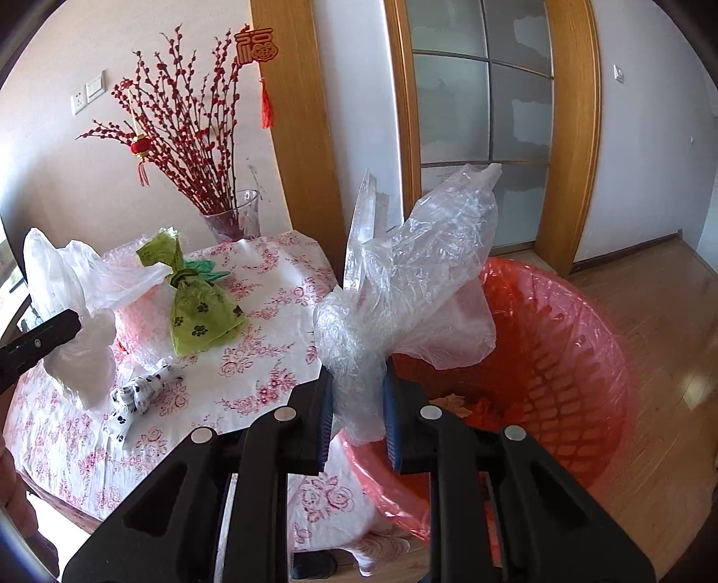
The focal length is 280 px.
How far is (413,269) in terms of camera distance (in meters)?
0.101

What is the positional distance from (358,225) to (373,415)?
0.081 metres

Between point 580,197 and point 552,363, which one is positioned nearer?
point 552,363

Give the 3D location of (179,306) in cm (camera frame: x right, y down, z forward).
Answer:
(-20.8, 1.7, 27.4)

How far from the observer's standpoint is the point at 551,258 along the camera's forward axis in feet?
4.362

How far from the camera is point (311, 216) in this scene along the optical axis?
82.0 centimetres

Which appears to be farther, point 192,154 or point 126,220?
point 126,220

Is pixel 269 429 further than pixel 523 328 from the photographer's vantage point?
No

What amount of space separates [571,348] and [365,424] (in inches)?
10.89

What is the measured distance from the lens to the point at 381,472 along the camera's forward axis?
0.472ft

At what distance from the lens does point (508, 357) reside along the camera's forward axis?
0.331 metres

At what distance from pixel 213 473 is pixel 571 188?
5.221 ft

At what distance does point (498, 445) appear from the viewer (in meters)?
0.063

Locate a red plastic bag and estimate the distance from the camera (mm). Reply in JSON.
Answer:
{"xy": [560, 358], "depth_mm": 259}

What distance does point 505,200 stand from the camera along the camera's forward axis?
1254mm

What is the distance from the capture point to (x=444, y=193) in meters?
0.100

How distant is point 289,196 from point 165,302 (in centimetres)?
57.5

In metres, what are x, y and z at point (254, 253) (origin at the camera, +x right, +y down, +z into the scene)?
(-0.146, -0.054, 0.371)
